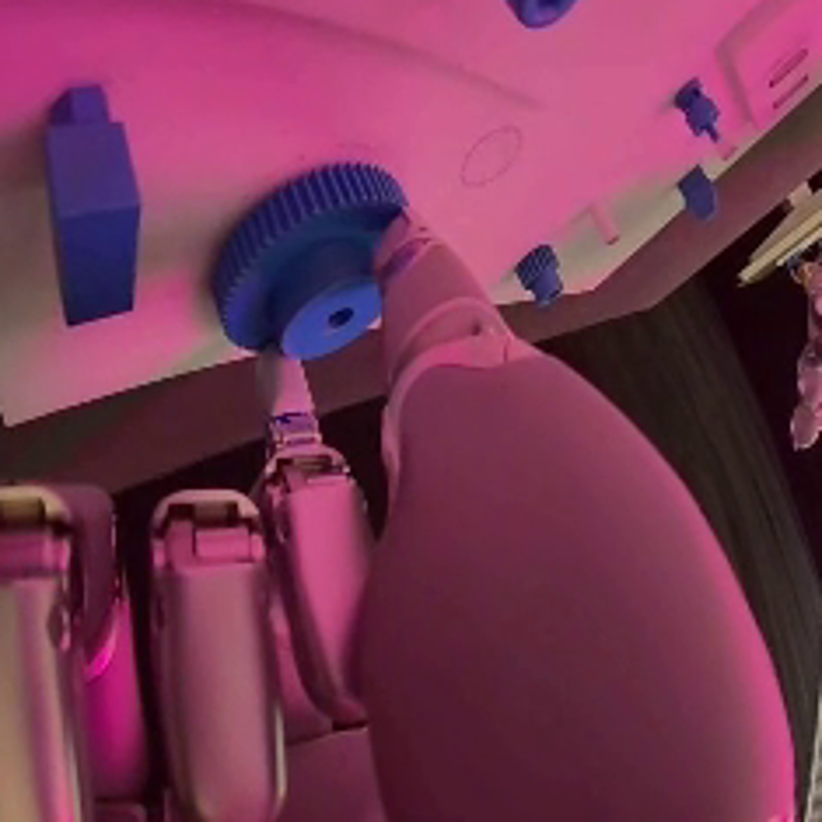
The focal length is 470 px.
1. The small blue block at (85, 155) length? (Unit: centimeters)
Around 3.2 centimeters.
2. Estimate how far from the lens the small blue block at (85, 155) is. (Unit: centimeters)
Around 5.4 centimeters.
